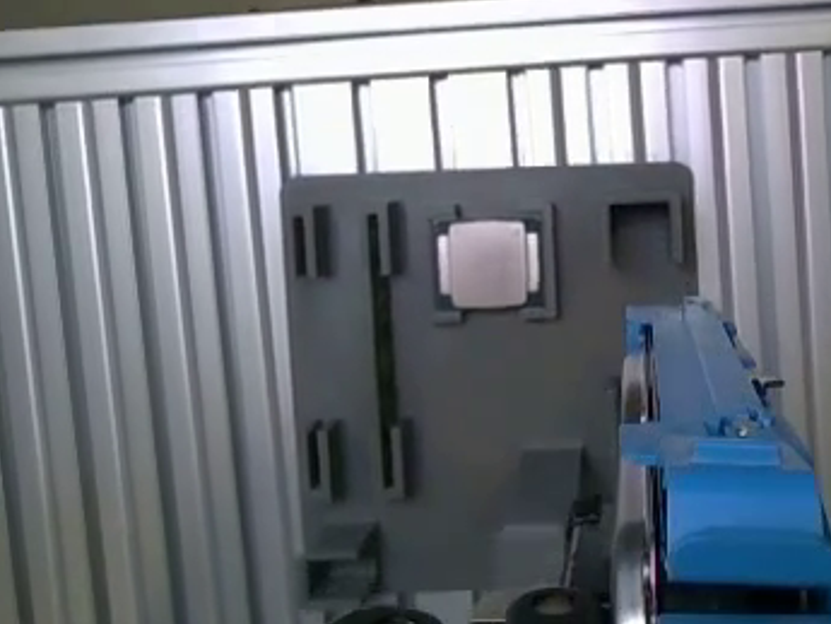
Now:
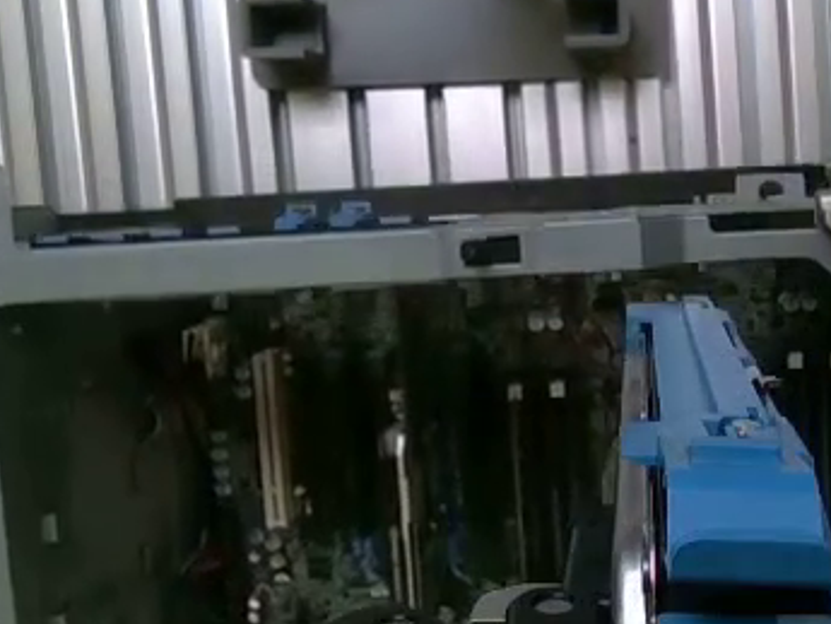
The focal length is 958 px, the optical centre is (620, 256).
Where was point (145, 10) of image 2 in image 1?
[202, 530]
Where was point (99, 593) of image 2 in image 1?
out of view
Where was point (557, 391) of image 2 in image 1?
out of view
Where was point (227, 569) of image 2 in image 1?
out of view
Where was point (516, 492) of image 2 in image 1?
out of view
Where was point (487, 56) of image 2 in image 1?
hidden
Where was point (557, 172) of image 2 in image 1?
out of view
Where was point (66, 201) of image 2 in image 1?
out of view
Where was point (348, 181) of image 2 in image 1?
out of view
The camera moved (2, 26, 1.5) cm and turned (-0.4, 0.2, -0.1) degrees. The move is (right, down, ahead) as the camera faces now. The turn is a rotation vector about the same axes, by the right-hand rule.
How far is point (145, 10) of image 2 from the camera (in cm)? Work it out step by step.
In image 1: (202, 530)
Lens distortion: small
With the camera's turn undone = (202, 530) rotated by (0.4, -0.2, 0.1) degrees = (198, 522)
Disparity in y = 522 − 10 = 512 px
Pixels from centre = 522 − 256 = 266 px
Depth = (focal length × move down − pixels from centre × move ahead) / disparity = (958 × 26 − 266 × 1.5) / 512 = (24908 − 399) / 512 = 24509 / 512 = 47.9 cm
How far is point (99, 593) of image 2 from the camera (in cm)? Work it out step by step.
In image 1: out of view, so can't triangulate
Depth ≈ 38.4 cm
